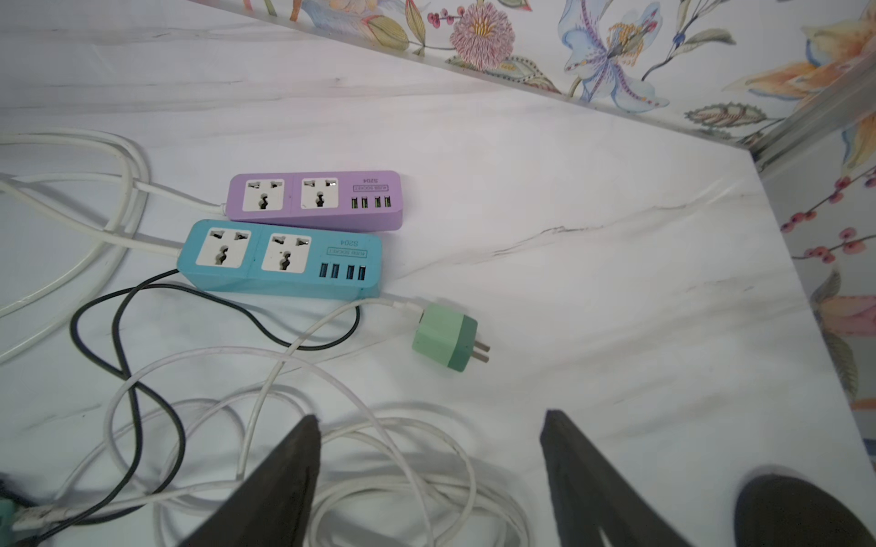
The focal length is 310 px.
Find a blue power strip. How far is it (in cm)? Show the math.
Position in the image: (235, 257)
Opposite edges: (180, 253), (380, 267)
Span in the image = sqrt((380 - 180)**2 + (267 - 253)**2) = 200 px
Real span ~ 16.0 cm
Distance from the camera = focal length * real span / span in the image = 310 * 16.0 / 200 = 24.8 cm
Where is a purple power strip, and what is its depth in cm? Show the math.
Position in the image: (333, 200)
Opposite edges: (226, 204), (402, 200)
Span in the image = sqrt((402 - 226)**2 + (204 - 200)**2) = 176 px
Real span ~ 15.8 cm
Distance from the camera = focal length * real span / span in the image = 310 * 15.8 / 176 = 27.8 cm
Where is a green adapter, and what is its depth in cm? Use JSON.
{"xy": [445, 340], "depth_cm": 24.6}
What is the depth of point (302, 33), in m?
0.44
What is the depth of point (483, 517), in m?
0.22
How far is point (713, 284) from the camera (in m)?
0.34
